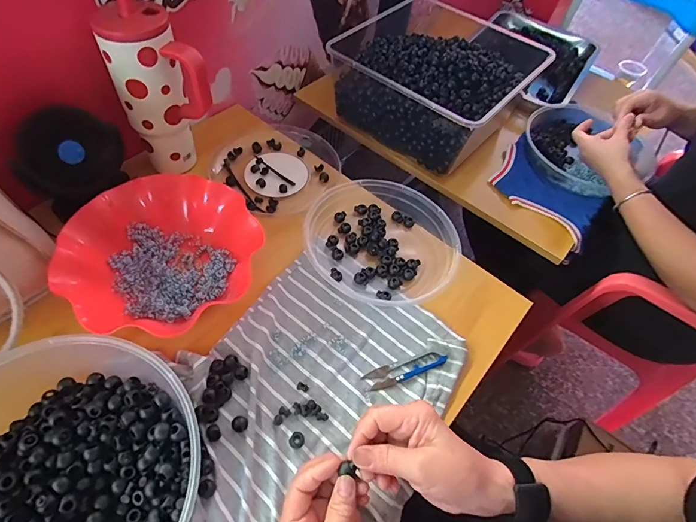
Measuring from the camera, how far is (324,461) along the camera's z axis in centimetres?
34.0

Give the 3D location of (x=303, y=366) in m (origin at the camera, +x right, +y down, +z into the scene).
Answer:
(-0.053, 0.120, 0.446)

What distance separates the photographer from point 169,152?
0.560m

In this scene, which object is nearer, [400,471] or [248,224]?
[400,471]

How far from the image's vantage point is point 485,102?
0.649 meters

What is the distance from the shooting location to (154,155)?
1.838 ft

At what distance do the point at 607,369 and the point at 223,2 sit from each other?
1243 millimetres

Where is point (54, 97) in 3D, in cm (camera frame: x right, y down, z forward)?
(-36.8, -20.4, 46.5)

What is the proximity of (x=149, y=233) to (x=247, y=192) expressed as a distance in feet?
0.499

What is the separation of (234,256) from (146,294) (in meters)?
0.113

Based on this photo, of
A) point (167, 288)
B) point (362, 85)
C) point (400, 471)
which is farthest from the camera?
point (362, 85)

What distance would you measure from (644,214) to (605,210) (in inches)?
2.20

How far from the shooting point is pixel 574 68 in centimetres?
93.3

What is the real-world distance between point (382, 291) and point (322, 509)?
25.6cm

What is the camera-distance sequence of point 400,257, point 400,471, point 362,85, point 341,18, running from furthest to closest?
point 341,18
point 362,85
point 400,257
point 400,471

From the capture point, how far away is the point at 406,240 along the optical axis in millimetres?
570

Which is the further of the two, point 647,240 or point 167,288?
point 647,240

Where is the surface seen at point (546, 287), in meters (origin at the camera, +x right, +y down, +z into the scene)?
(0.378, 0.050, 0.781)

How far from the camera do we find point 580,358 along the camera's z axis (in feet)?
3.705

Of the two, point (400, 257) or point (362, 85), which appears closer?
point (400, 257)

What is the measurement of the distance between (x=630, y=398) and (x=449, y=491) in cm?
77.1

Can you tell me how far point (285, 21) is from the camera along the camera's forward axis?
27.56 inches

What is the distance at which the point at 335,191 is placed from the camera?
0.551 metres
